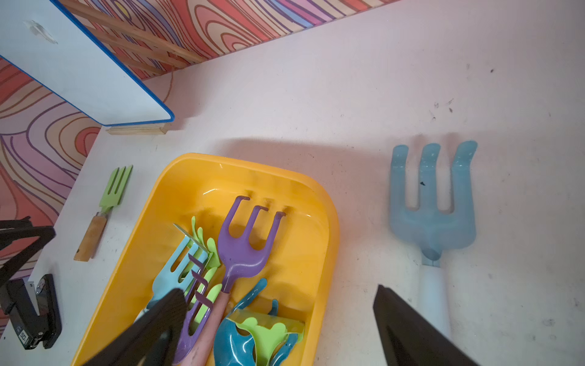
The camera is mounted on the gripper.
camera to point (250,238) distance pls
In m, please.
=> 0.263
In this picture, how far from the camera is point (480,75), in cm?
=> 22.6
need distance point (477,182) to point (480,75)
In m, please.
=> 0.119
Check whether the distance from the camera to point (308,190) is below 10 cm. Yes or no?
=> No.
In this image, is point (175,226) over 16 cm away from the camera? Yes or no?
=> Yes.
